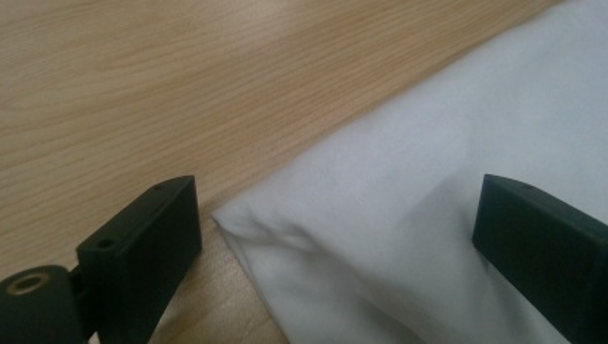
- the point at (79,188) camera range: 104 mm.
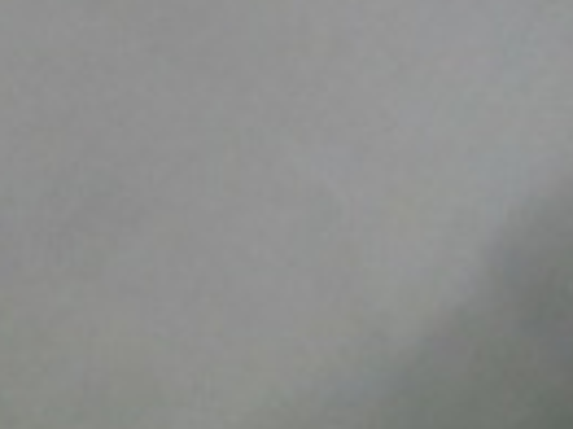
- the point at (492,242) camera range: 111 mm.
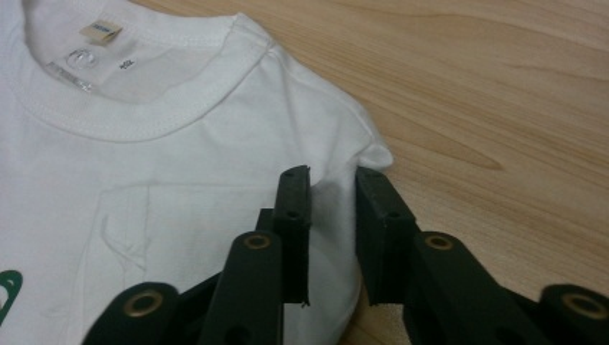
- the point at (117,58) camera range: 139 mm.
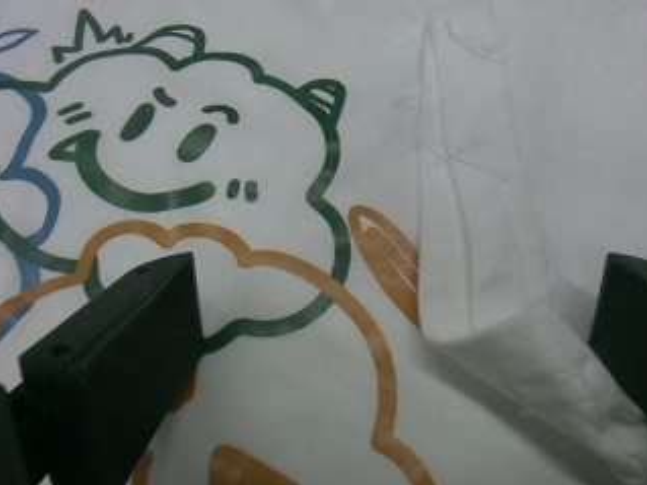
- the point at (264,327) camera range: 91 mm.
